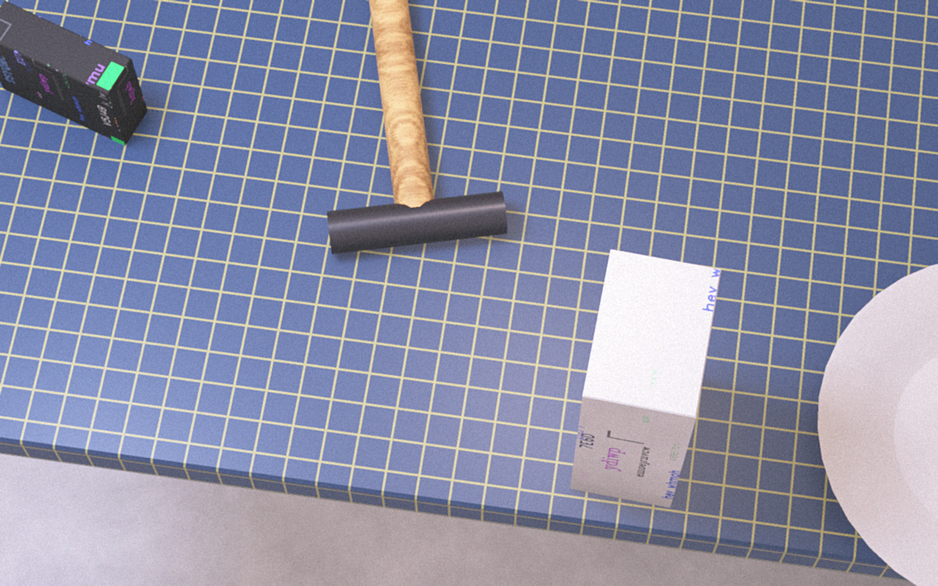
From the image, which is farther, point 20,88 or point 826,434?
point 20,88

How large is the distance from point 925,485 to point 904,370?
0.239ft

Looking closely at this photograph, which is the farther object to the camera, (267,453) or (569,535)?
(569,535)

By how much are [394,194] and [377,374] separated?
11.6 cm

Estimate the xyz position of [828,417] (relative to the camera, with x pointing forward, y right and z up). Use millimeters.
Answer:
(1217, 214, -74)

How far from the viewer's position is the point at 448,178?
4.276 ft

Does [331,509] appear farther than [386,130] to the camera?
Yes

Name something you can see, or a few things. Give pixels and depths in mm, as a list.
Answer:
- box (69,75): 1255 mm

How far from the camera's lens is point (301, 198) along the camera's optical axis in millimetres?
1298

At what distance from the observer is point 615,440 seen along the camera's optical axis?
112.8cm

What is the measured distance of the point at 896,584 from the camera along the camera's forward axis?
1.899 meters

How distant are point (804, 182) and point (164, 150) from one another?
16.09 inches

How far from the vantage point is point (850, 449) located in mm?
1215

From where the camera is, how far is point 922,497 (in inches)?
47.82

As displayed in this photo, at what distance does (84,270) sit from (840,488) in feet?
1.582

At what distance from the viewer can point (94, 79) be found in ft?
4.114

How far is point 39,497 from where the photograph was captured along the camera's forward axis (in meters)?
1.936

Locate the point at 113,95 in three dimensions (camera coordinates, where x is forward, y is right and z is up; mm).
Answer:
(1259, -218, 121)
